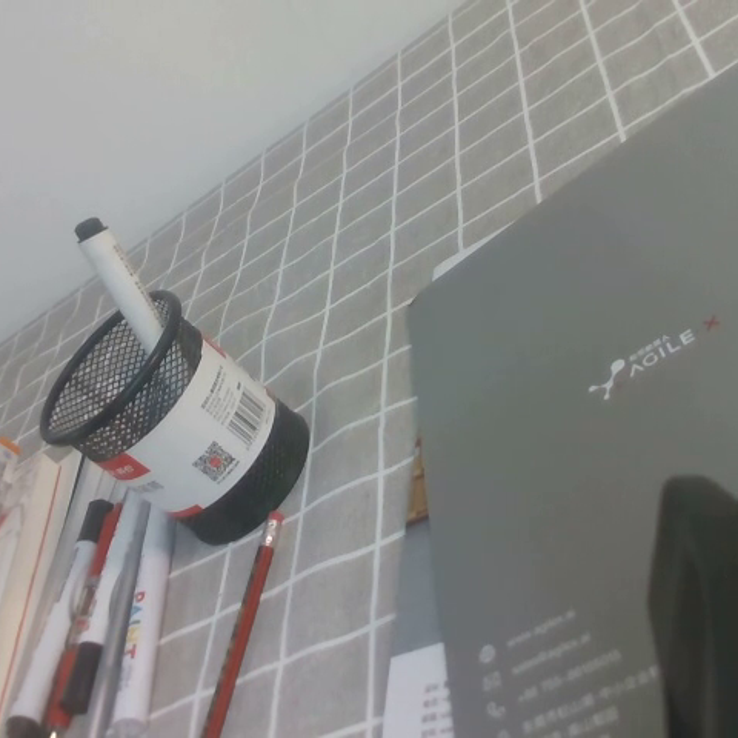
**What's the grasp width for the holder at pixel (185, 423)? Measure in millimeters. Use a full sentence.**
The true width of the holder at pixel (185, 423) is 70mm.

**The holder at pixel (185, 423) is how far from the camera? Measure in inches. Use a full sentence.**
The holder at pixel (185, 423) sits 15.5in from the camera.

